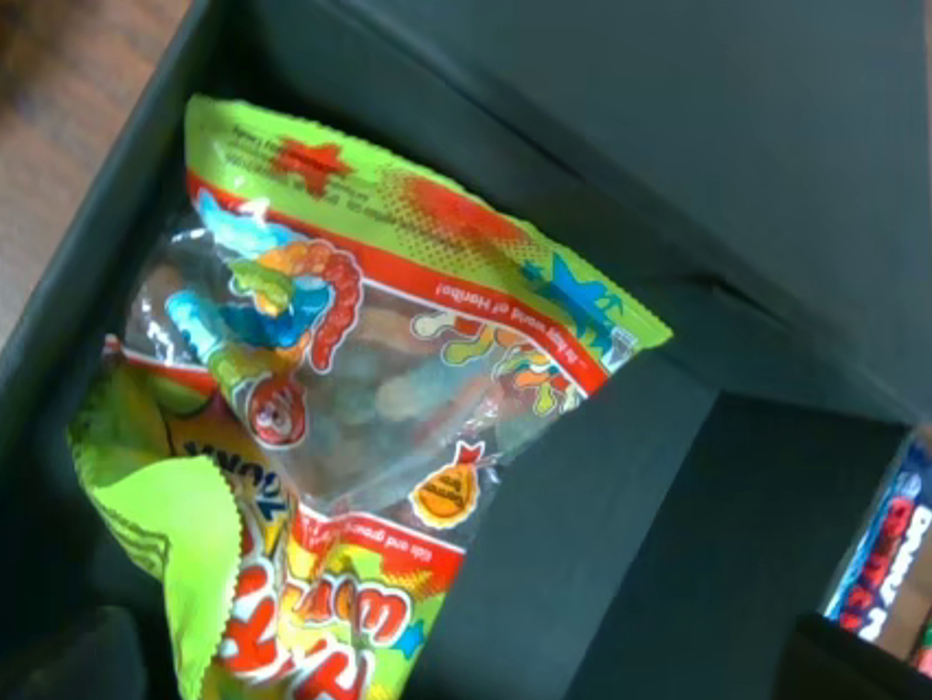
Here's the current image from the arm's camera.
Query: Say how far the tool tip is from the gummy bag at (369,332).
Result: The gap is 3.9 inches.
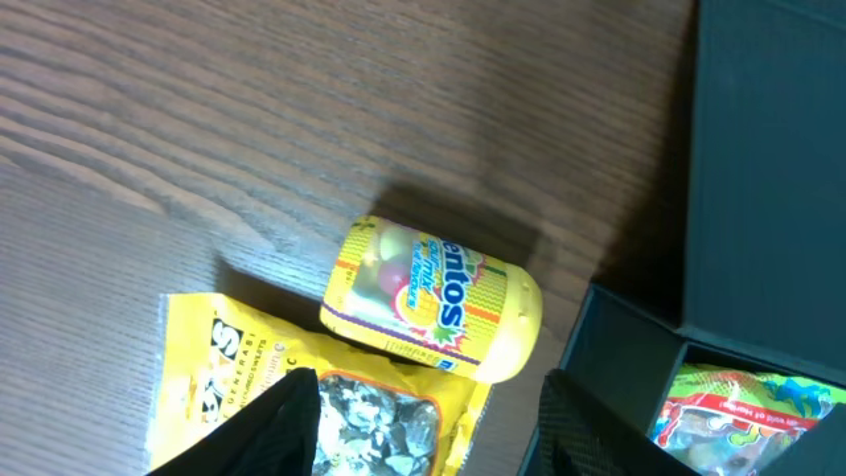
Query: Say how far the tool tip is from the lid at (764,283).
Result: The gap is 6.0 inches.
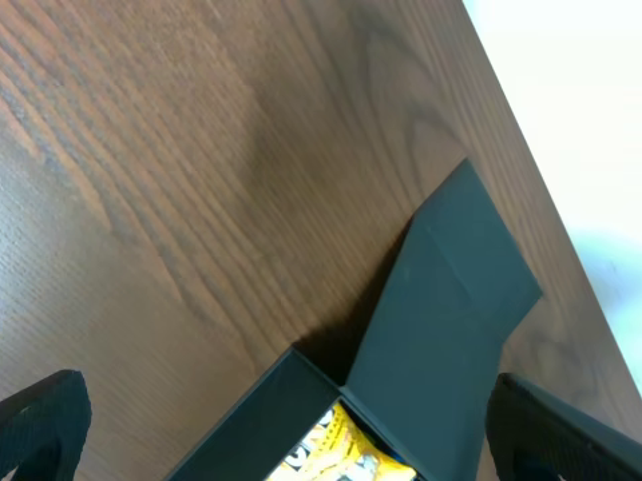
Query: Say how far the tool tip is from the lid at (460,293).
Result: The gap is 14.8 inches.
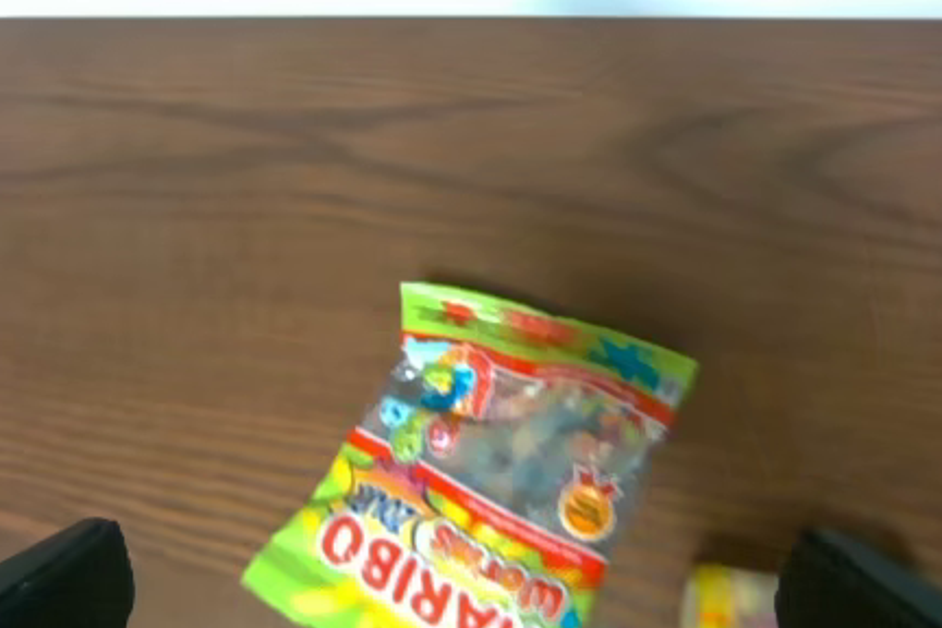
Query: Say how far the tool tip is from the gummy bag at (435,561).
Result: The gap is 8.8 inches.
